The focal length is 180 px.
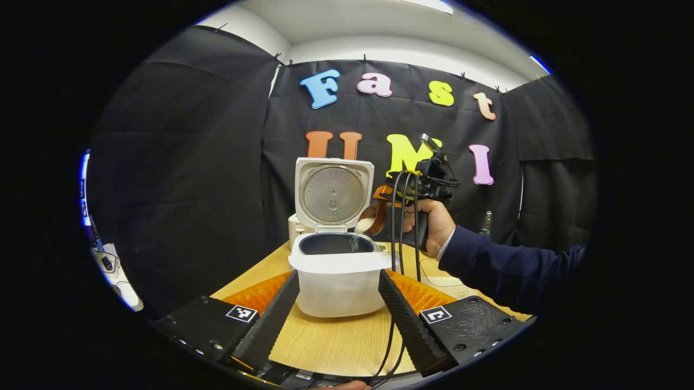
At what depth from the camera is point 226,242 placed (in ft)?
2.173

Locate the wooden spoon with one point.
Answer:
(373, 218)

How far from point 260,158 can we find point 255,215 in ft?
1.153

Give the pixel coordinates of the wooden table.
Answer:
(335, 338)

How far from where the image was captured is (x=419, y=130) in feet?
2.735

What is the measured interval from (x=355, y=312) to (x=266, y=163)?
872mm

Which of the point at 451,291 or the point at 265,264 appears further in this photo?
the point at 265,264

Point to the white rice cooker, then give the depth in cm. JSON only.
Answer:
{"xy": [337, 281], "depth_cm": 23.9}

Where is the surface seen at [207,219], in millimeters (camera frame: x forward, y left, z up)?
(573, 608, -107)

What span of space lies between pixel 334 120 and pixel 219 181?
691mm

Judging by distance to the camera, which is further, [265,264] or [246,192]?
[246,192]

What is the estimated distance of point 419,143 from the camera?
2.759 feet

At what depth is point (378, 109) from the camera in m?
0.843

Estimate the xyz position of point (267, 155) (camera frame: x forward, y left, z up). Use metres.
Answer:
(0.843, 0.425, 0.265)

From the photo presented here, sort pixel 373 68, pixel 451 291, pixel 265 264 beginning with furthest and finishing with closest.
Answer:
pixel 373 68
pixel 265 264
pixel 451 291

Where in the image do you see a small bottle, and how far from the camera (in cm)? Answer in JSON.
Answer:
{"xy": [486, 222], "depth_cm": 58.9}

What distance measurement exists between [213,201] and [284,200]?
0.383 meters

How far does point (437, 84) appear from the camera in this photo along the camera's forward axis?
758 millimetres

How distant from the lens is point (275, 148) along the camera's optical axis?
84.7cm

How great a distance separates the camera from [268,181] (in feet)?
2.866

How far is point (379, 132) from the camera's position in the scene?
33.78 inches
